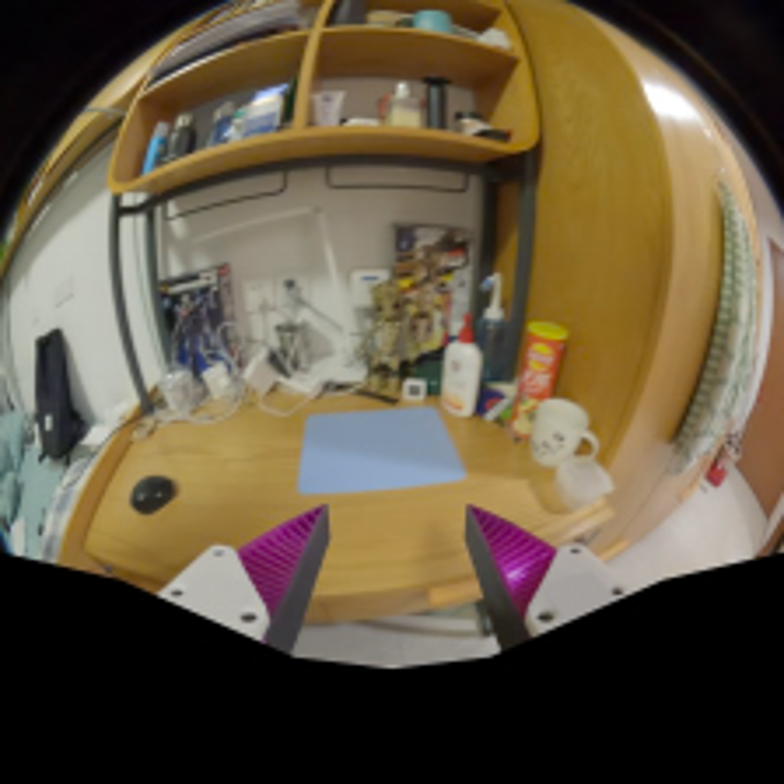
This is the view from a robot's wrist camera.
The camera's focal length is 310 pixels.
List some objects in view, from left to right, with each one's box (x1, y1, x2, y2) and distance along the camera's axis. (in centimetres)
1. black computer mouse: [130, 476, 175, 514]; 35.6 cm
2. white power adapter: [161, 368, 200, 416]; 58.6 cm
3. white power adapter: [203, 364, 234, 399]; 65.5 cm
4. white power adapter: [245, 350, 280, 396]; 65.6 cm
5. white power adapter: [276, 374, 326, 399]; 65.2 cm
6. blue placemat: [298, 410, 466, 494]; 51.9 cm
7. white bottle with red cap: [441, 315, 483, 416]; 55.1 cm
8. clear pump bottle: [476, 273, 508, 382]; 65.1 cm
9. red chip can: [511, 322, 570, 438]; 45.6 cm
10. white mug: [532, 399, 598, 469]; 43.5 cm
11. white plastic cup: [556, 455, 612, 511]; 38.9 cm

